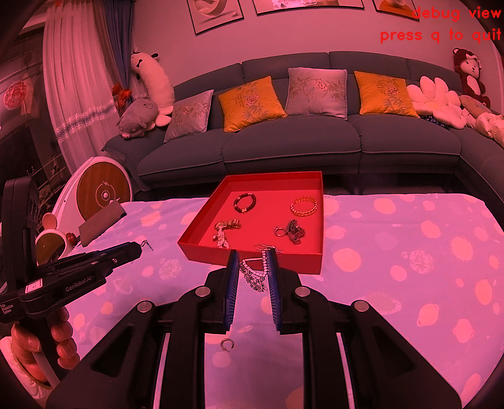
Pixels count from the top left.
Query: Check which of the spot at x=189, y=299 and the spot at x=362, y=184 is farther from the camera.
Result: The spot at x=362, y=184
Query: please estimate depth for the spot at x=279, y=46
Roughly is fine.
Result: 119 centimetres
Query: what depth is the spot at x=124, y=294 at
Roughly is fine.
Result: 29 centimetres
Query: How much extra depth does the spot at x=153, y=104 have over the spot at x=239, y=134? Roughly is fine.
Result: 23 centimetres
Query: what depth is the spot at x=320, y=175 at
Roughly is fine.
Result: 42 centimetres
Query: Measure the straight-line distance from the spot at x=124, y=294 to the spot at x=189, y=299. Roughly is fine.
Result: 34 centimetres
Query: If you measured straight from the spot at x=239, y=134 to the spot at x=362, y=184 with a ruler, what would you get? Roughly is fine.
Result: 77 centimetres
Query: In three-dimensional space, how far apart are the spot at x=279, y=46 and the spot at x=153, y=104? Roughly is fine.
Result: 115 centimetres
